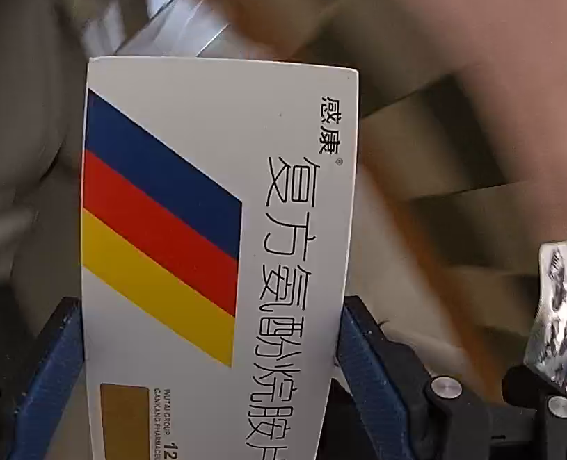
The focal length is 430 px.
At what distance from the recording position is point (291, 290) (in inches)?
4.34

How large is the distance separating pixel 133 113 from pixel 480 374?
478mm

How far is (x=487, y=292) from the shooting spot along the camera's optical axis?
0.33m

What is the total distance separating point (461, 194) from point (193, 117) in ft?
0.76

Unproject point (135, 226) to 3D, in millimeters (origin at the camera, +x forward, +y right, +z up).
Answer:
(101, -36, 1)

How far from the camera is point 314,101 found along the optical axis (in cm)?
10.4

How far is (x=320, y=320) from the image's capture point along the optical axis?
0.371 feet

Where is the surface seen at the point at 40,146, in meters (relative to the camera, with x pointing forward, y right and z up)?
(0.408, -0.263, 0.089)

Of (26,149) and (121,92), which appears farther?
(26,149)

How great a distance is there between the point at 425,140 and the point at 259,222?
0.21 meters

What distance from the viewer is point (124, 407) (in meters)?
0.11

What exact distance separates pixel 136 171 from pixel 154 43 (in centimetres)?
85.2

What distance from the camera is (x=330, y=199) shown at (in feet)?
0.36

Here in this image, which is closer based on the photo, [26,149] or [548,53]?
[548,53]

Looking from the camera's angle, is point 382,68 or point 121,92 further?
point 382,68

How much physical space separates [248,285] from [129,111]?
52 mm

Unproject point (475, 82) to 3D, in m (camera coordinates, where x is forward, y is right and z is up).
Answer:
(0.206, 0.106, 0.076)

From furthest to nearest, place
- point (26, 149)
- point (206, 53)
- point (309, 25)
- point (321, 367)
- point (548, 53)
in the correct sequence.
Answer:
point (206, 53) → point (26, 149) → point (309, 25) → point (548, 53) → point (321, 367)

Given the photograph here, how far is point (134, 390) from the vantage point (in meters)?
0.11

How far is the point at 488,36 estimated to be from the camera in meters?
0.20

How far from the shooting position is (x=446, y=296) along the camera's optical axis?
40.0cm

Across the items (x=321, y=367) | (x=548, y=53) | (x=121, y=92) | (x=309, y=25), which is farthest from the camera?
(x=309, y=25)

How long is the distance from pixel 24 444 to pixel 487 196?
27.1 centimetres
